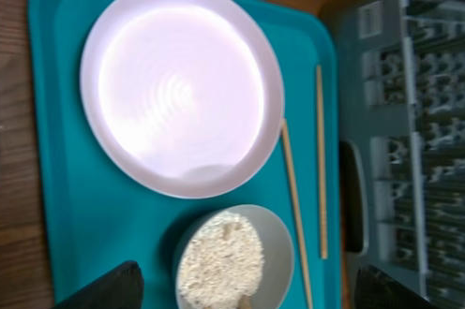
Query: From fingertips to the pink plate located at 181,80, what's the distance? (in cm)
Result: About 22.0 centimetres from the pink plate located at 181,80.
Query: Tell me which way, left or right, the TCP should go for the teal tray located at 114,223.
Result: My answer: left.
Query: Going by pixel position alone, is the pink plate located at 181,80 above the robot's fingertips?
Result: Yes.
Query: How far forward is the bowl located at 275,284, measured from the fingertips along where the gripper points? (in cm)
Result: Something like 15.3 centimetres.
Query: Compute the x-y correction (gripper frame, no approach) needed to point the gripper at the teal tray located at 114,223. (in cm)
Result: To center the teal tray located at 114,223 on the tool axis, the gripper moves 11.3 centimetres left and 8.0 centimetres down.
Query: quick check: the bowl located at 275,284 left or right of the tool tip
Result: Should be right.
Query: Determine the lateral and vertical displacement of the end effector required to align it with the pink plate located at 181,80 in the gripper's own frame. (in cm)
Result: Aligning the claw with the pink plate located at 181,80 in the end effector's frame takes 6.2 centimetres left and 2.4 centimetres up.
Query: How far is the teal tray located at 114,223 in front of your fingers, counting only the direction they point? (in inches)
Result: That'd be 5.4 inches.
